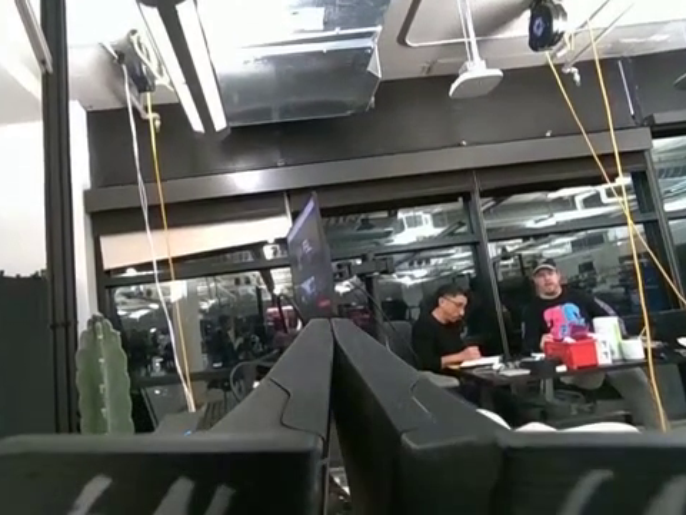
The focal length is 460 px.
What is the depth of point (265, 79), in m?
3.19
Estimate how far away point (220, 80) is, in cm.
314.1
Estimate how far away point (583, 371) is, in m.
2.28
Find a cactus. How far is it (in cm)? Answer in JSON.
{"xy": [102, 372], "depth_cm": 62.5}
